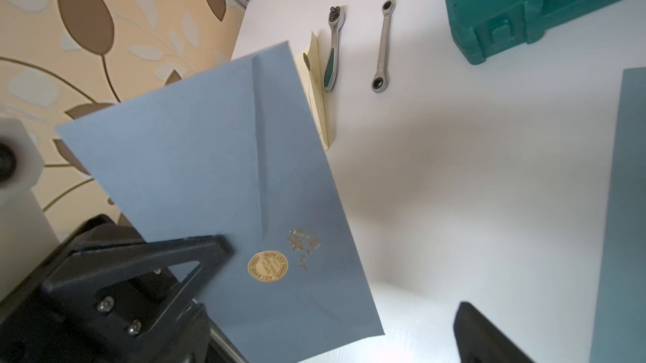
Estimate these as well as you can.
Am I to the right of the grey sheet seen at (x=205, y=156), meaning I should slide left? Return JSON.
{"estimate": true}

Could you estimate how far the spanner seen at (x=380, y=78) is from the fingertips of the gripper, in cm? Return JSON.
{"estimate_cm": 32}

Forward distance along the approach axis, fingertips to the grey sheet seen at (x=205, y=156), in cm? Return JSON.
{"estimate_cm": 6}

